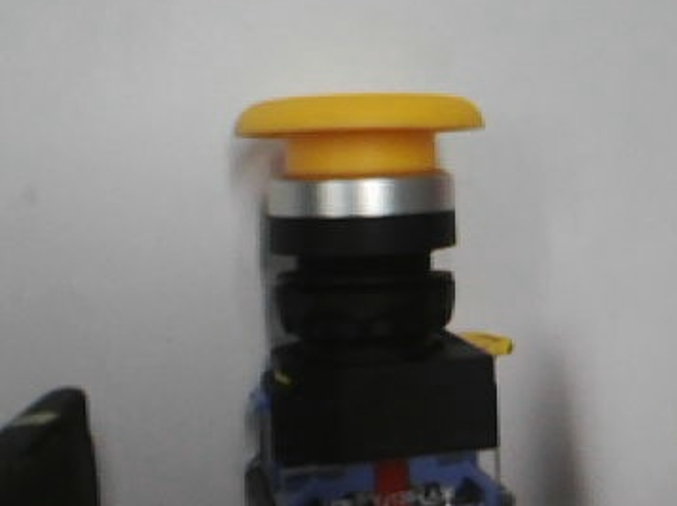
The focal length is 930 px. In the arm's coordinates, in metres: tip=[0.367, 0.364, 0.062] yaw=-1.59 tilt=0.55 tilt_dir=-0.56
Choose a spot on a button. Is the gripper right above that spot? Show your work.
Button: pixel (372, 391)
Going straight down, the gripper lands at: (395, 444)
Error right in the image ≈ -0.003 m
Error up in the image ≈ 0.007 m
Image right, in the arm's axes = (cos(yaw), sin(yaw)) = (cos(-1.59), sin(-1.59)) = (-0.019, -1.000)
Image up, in the arm's axes = (-sin(yaw), cos(yaw)) = (1.000, -0.019)
Move = error right · image right + error up · image up = -0.003 · (-0.019, -1.000) + 0.007 · (1.000, -0.019) = (0.007, 0.003) m
Goal = tip + move = (0.367, 0.364) + (0.007, 0.003) = (0.374, 0.367) m
Distance to move = √(0.007² + 0.003²) = 0.008 m
Lined up (within 0.02 m)? 0.008 < 0.02, so yes
